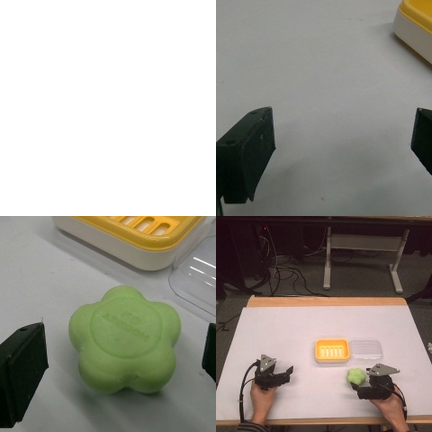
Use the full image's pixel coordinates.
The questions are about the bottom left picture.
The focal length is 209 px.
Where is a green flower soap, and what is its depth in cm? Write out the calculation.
Location: (124, 338)
Opposite edges: (71, 339), (177, 339)
Span in pixels = 177 - 71 = 106 px
True span ≈ 5.8 cm
Depth = focal length * true span / span in pixels = 209 * 5.8 / 106 = 11.4 cm
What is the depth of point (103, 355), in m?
0.103
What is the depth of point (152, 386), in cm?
10.4
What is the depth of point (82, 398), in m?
0.125
